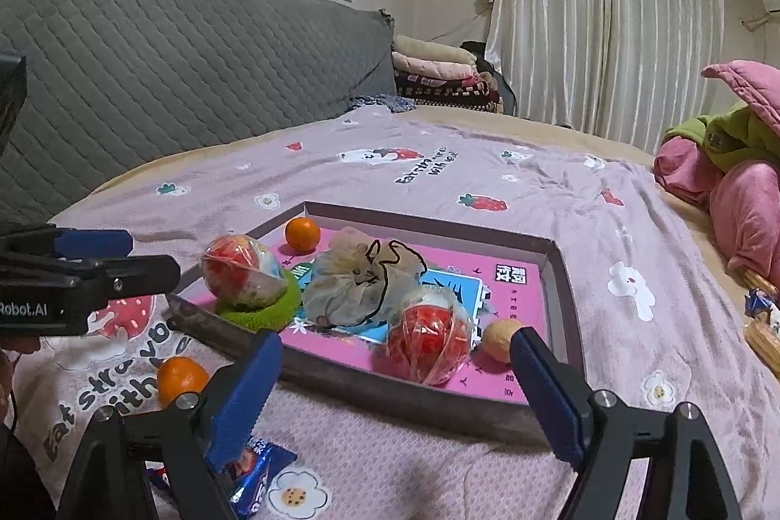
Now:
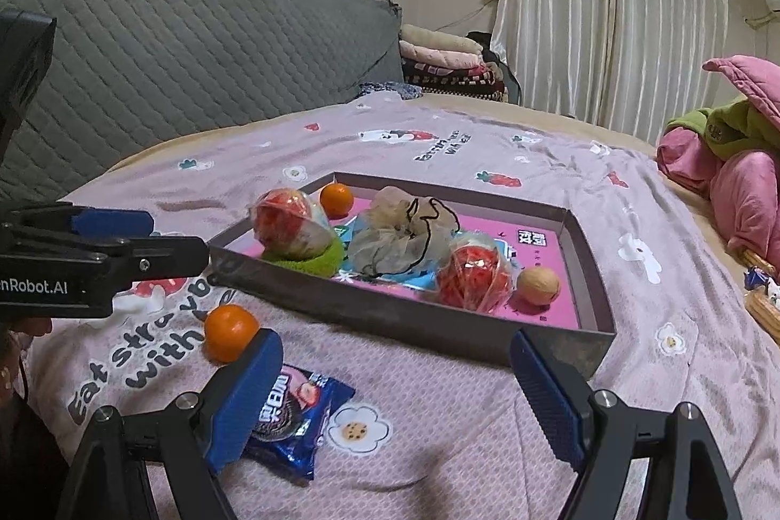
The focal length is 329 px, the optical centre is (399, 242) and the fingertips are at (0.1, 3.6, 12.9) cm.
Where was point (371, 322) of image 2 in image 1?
[317, 383]
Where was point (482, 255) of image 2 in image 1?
[434, 317]
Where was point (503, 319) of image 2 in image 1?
[451, 393]
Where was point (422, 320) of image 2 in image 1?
[366, 387]
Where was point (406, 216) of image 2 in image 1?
[366, 259]
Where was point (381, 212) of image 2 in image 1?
[338, 256]
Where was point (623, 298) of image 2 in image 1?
[606, 345]
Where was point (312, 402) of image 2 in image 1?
[247, 469]
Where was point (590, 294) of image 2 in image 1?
[566, 343]
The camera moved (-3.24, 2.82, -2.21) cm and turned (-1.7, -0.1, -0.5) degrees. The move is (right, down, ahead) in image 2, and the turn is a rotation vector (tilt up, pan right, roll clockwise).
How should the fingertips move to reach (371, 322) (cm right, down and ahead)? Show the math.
Match in image 1: (317, 383)
Lens distortion: too large to triangulate
Depth ≈ 20.7 cm
Right of the camera ≈ -1.8 cm
Down from the camera ≈ 5.2 cm
Offset = (right, down, depth) - fingertips = (-1.8, 5.2, 20.7) - (0.1, 3.6, 12.9) = (-1.9, 1.6, 7.8) cm
Between the fingers? no
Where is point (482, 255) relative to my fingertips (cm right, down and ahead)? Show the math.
Match in image 1: (434, 317)
Lens distortion: small
With the camera's turn undone = (434, 317) rotated by (1.7, 0.1, 0.5) degrees = (434, 307)
Shift in y = 307 - 255 = 52 px
Pixels from centre = 307 - 242 = 65 px
Depth = (focal length * move down - pixels from centre * move ahead) / shift = (329 * 2.82 - 65 * (-2.21)) / 52 = (927.78 - (-143.65)) / 52 = 1071.43 / 52 = 20.6 cm
Right of the camera ≈ 5.4 cm
Down from the camera ≈ 0.9 cm
Offset = (right, down, depth) - fingertips = (5.4, 0.9, 20.6) - (0.1, 3.6, 12.9) = (5.3, -2.7, 7.7) cm
Between the fingers? no
